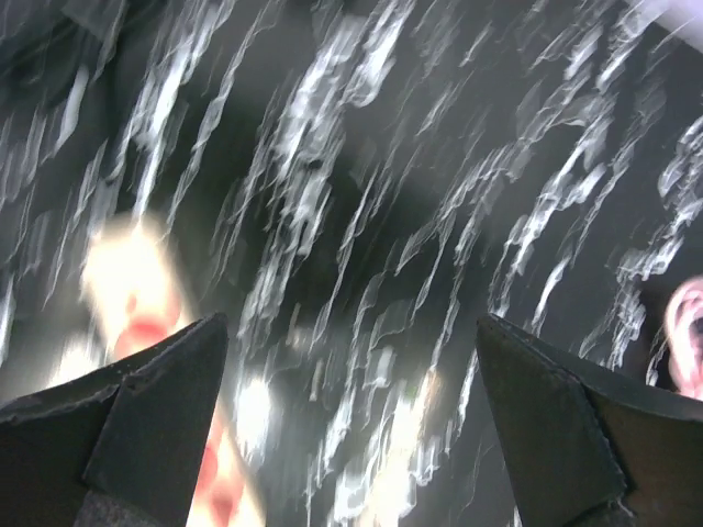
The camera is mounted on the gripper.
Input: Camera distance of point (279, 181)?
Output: It's 13.4 in away.
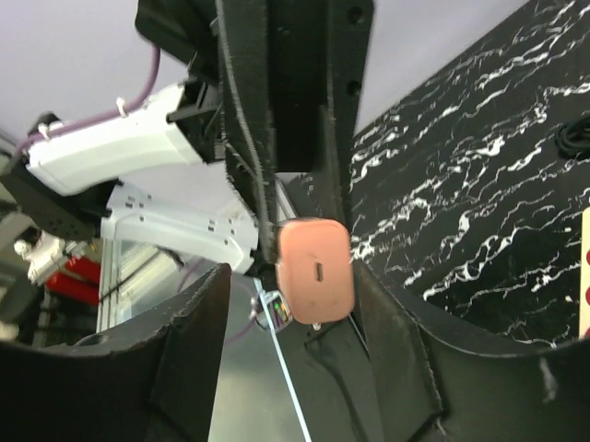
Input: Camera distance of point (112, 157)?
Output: It's 13.7 in away.
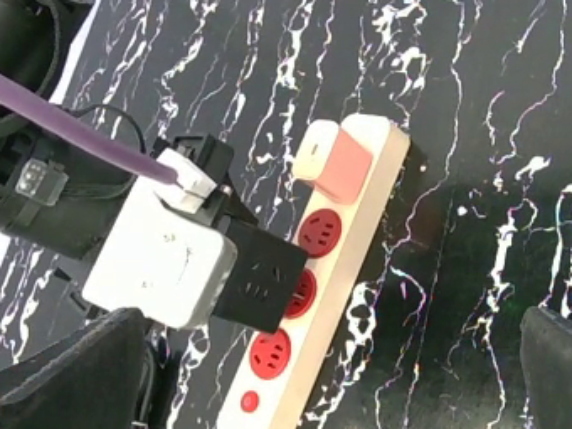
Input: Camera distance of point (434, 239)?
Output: It's 17.1 in away.
